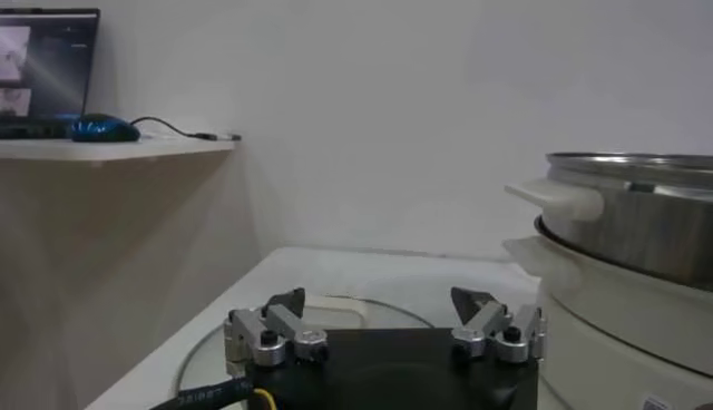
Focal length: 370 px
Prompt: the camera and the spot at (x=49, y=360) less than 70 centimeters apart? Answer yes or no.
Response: no

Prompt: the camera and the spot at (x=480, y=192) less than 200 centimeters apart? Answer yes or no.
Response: yes

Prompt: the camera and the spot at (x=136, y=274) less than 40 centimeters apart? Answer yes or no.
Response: no

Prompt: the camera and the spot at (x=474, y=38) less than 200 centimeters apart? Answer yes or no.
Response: yes

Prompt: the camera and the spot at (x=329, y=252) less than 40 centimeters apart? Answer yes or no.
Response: no

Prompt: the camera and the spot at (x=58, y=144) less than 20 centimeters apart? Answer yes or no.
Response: no

